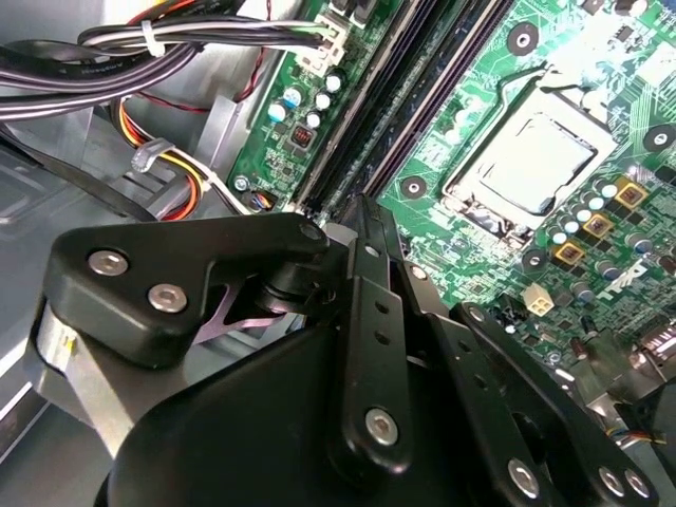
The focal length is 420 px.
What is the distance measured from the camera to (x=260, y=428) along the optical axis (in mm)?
62

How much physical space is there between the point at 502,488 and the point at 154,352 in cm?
5.9

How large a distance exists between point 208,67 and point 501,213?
157mm

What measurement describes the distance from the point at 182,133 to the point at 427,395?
7.36 inches

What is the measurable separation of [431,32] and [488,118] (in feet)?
0.146

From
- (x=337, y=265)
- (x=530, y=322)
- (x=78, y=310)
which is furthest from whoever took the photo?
(x=530, y=322)

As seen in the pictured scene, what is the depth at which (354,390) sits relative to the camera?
6.8 cm

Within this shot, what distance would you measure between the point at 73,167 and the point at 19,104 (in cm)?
2.5

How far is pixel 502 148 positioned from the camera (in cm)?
18.4

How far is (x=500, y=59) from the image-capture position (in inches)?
6.65

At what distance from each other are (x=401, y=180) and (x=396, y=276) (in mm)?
87

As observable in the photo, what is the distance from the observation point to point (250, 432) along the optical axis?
0.200 ft

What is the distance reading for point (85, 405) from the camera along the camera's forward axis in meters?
0.073

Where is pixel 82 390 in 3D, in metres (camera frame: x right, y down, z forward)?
(-0.045, 0.025, 0.073)

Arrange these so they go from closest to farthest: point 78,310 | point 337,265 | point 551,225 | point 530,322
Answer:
point 78,310, point 337,265, point 551,225, point 530,322

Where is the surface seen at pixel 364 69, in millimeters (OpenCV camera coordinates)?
(12, -75, 172)

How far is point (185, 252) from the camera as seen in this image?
0.087m

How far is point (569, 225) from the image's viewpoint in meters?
0.196

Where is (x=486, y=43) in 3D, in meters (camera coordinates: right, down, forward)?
(0.059, -0.082, 0.165)

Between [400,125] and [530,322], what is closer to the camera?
[400,125]

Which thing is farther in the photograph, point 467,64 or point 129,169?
point 129,169

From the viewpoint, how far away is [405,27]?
16.1 cm
